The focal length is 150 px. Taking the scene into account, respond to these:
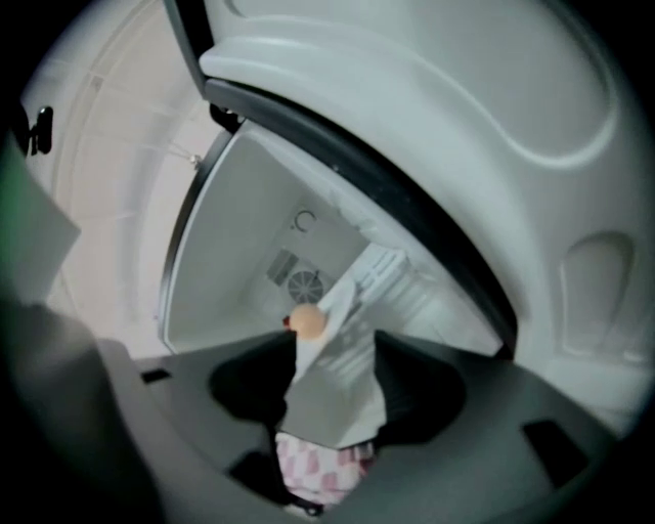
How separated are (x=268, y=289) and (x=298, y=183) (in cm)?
25.3

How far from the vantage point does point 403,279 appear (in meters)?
0.33

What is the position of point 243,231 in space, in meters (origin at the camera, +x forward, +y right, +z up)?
(0.222, -0.137, 0.041)

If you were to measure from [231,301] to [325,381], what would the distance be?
32.5 centimetres

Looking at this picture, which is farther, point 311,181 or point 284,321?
point 284,321

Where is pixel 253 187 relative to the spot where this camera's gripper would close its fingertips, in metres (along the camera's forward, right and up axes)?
(0.070, -0.092, 0.143)

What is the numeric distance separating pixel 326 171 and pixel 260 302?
0.36 metres

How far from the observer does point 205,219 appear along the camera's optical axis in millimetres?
143

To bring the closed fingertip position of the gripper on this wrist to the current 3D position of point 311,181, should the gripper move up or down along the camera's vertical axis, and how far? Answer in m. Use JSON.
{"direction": "up", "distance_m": 0.132}

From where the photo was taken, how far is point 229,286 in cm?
29.5

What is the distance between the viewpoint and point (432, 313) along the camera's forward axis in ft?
0.96

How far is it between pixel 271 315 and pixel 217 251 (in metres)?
0.24

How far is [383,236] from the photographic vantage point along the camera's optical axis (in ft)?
0.50

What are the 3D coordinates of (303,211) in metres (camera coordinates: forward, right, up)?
(0.317, -0.057, 0.098)

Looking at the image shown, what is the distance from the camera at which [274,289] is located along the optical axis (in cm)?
35.9

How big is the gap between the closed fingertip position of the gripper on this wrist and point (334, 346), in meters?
0.34

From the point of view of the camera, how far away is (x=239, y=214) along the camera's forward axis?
0.622 ft

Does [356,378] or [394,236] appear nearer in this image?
[394,236]

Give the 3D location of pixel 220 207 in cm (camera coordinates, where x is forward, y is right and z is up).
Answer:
(15.2, -12.7, 5.8)

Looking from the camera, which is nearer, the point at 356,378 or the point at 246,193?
the point at 246,193

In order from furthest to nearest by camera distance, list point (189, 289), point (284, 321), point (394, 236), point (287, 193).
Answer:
point (284, 321)
point (287, 193)
point (189, 289)
point (394, 236)

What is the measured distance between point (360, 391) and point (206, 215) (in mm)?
447

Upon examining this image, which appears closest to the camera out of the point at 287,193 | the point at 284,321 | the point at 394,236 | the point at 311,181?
the point at 394,236

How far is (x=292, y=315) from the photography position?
166 millimetres

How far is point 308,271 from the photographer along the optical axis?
339 millimetres

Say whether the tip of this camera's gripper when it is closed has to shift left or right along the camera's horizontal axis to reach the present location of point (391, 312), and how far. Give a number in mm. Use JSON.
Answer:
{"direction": "right", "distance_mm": 155}

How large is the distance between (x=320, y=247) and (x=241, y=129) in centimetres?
25.0
